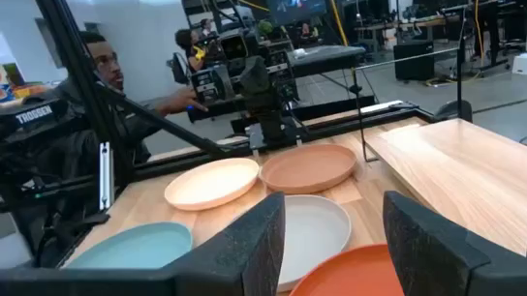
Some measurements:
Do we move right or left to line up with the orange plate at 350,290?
Right
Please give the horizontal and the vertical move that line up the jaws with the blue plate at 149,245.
0.246 metres to the left; 0.239 metres down
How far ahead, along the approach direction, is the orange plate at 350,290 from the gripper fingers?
0.151 metres
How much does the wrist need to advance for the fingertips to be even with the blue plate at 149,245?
0.286 metres
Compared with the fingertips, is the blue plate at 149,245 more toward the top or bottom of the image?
Bottom
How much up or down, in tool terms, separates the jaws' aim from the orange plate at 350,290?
0.190 metres down
